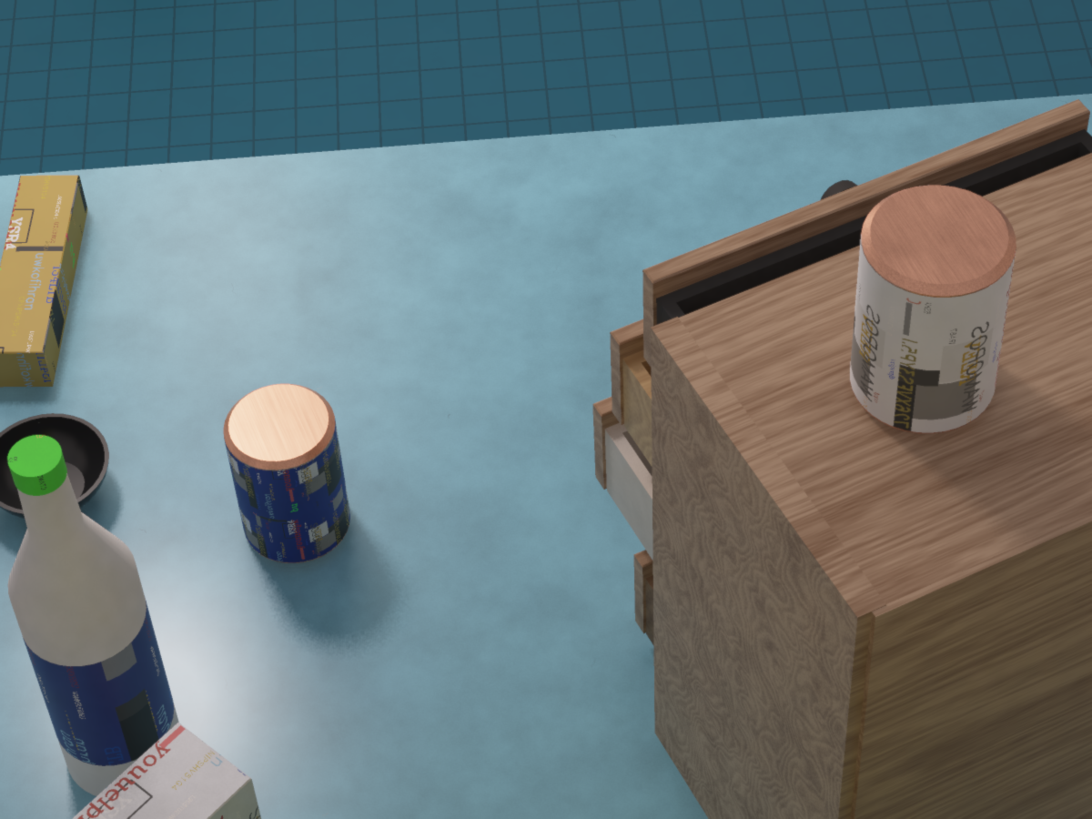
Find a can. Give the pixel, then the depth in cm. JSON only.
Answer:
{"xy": [288, 472], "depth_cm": 164.2}

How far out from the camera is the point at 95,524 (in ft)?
4.81

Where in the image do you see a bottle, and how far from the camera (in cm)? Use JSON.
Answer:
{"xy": [85, 625], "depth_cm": 146.4}

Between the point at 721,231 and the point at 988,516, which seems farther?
the point at 721,231

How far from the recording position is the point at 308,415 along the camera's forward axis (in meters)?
1.66

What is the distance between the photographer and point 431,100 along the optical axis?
2.90 metres

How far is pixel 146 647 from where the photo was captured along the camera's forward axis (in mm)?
1523

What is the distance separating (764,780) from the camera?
1.44m

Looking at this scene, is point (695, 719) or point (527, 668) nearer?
point (695, 719)

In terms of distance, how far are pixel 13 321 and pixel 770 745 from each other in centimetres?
70.7

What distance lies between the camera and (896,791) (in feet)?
4.40

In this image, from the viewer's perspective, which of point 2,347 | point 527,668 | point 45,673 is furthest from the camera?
point 2,347

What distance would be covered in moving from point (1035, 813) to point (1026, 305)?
0.31 m

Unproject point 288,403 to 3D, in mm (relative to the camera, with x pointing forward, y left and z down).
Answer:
(1669, 171, -4)

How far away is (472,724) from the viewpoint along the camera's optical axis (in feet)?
5.35

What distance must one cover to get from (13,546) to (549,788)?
0.42 m

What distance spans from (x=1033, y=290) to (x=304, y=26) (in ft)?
5.87

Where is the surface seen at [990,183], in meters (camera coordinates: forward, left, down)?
(1.434, -0.253, -0.129)

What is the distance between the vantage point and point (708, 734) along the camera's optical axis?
151.0 centimetres
